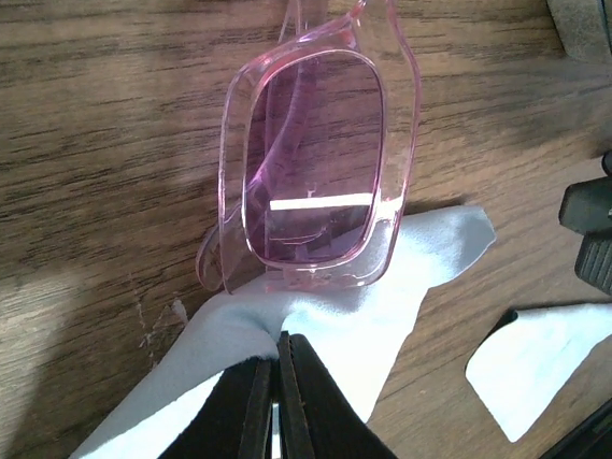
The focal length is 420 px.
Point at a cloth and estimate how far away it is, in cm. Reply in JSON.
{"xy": [524, 362], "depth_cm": 25.3}
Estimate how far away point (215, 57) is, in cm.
9.9
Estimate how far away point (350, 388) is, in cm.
16.7
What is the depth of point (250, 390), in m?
0.07
